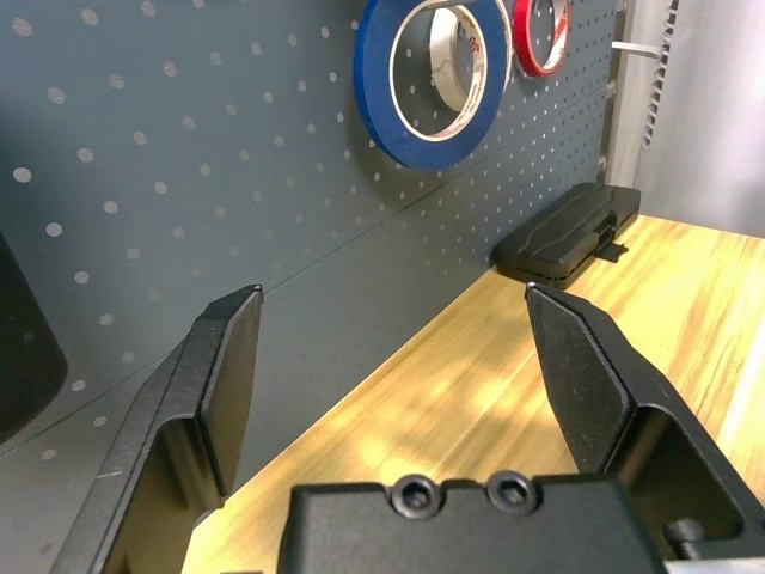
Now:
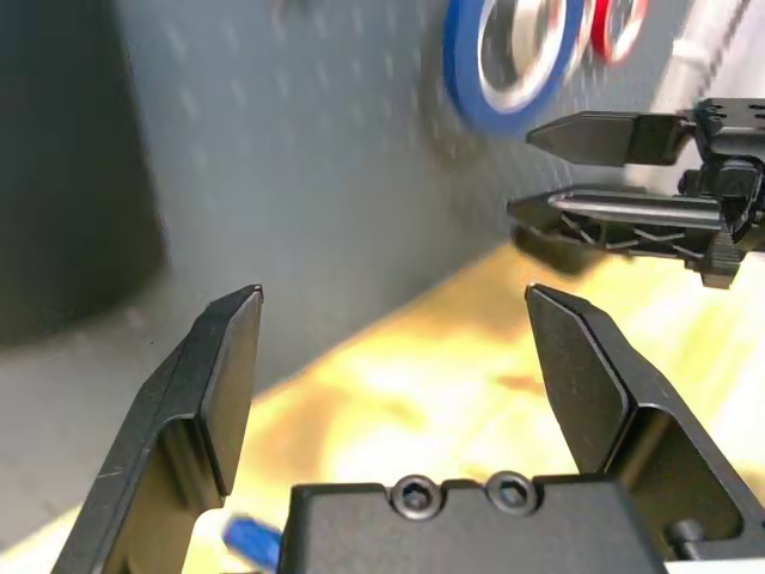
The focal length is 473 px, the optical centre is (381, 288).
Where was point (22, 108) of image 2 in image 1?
out of view
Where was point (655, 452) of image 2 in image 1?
on the gripper
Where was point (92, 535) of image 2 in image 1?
on the gripper
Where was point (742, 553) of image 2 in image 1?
on the gripper
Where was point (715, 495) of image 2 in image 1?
on the gripper
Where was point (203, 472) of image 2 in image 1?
on the gripper
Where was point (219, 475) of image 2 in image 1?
on the gripper
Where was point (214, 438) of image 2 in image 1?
on the gripper
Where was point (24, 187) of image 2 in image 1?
out of view
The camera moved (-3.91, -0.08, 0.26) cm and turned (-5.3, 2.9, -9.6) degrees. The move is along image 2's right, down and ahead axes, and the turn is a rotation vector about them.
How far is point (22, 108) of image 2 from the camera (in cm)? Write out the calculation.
In image 1: out of view, so can't triangulate
Estimated depth: about 14.9 cm
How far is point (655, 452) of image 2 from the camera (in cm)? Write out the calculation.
In image 1: it moves with the camera, so can't triangulate
Estimated depth: about 8.2 cm
